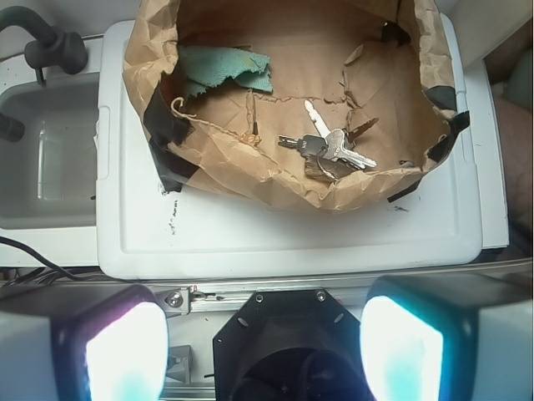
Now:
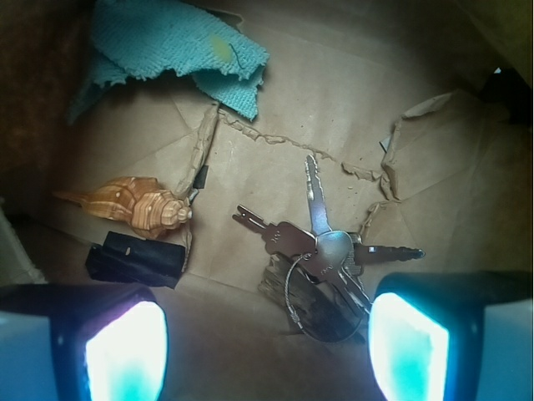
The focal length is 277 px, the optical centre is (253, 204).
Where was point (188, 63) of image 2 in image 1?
[236, 70]
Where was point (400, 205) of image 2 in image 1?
[362, 109]
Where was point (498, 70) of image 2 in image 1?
[386, 23]
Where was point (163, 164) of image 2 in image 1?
[233, 128]
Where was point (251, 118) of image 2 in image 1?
[270, 91]
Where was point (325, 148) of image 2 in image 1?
[312, 94]
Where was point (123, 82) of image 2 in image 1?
[205, 91]
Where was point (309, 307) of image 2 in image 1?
[334, 170]
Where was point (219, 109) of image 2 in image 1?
[253, 92]
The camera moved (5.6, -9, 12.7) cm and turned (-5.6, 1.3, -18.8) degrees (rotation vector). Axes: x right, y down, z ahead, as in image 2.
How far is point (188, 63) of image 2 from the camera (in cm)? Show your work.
Match in image 1: (236, 70)
Lens distortion: small
Without the rotation = (236, 70) rotated by (5.6, -1.3, 18.8) degrees = (280, 36)
Shift in x = 280 - 188 = 92 px
Pixels from centre = 280 - 253 = 27 px
Depth = (focal length * move right - pixels from centre * move ahead) / shift = (277 * 5.6 - 27 * 12.7) / 92 = (1551.2 - 342.9) / 92 = 1208.3 / 92 = 13.1 cm
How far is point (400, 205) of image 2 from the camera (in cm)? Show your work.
Match in image 1: (362, 109)
Lens distortion: small
Without the rotation = (362, 109) rotated by (5.6, -1.3, 18.8) degrees = (388, 120)
Shift in y = 120 - 205 = -85 px
Pixels from centre = 120 - 204 = -84 px
Depth = (focal length * move down - pixels from centre * move ahead) / shift = (277 * (-9) - (-84) * 12.7) / (-85) = (-2493 - (-1066.8)) / (-85) = -1426.2 / (-85) = 16.8 cm
